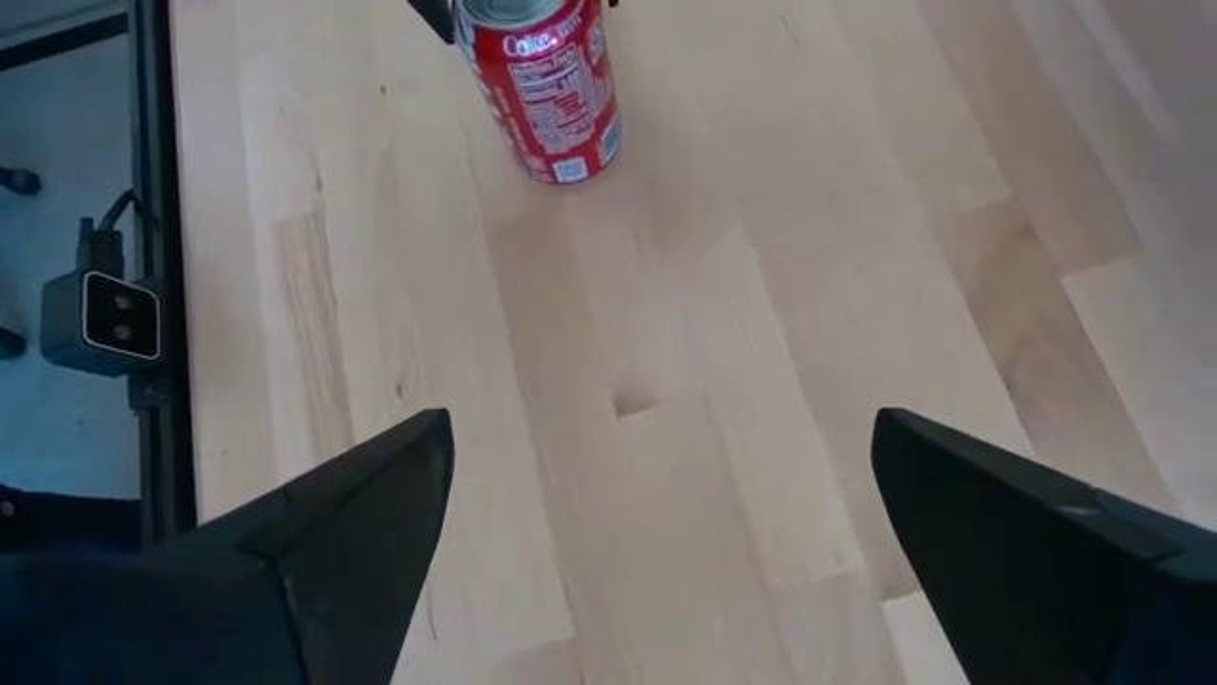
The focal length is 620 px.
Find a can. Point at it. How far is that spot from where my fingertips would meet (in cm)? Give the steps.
Where the fingertips would meet: pixel (668, 450), depth: about 10.9 cm
Can: pixel (529, 40), depth: about 25.5 cm
Forward = object depth - fingertip depth = 25.5 - 10.9 = 14.6 cm
Right of the fingertips: about -4.3 cm
Down from the fingertips: about -14.3 cm
Straight-line distance = sqrt(forward^2 + right^2 + down^2) = sqrt(14.6^2 + (-4.3)^2 + (-14.3)^2) = 20.9 cm
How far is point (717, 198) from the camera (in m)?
0.35
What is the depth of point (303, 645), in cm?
6.2
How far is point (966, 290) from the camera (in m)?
0.32
